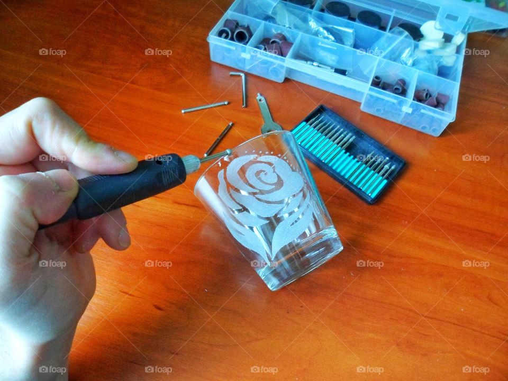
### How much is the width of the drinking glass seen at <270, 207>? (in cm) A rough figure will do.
Roughly 7 centimetres.

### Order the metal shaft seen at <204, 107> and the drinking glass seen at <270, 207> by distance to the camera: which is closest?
The drinking glass.

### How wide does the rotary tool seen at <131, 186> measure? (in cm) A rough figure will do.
Roughly 2 centimetres.

